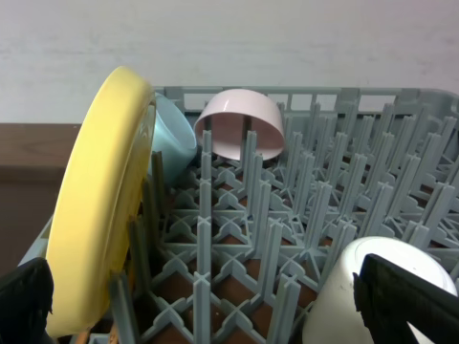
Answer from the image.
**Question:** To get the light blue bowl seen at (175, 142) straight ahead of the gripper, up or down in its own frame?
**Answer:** Move the gripper down.

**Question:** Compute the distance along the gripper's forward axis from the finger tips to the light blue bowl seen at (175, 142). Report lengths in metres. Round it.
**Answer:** 0.27 meters along the approach axis.

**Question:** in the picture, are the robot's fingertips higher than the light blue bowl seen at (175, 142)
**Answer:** No.

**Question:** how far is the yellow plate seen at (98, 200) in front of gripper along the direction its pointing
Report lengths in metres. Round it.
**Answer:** Close to 0.05 meters.

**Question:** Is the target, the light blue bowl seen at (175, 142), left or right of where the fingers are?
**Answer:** Easy: left.

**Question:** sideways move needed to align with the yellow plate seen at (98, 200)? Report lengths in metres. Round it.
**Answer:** Close to 0.05 meters to the left.

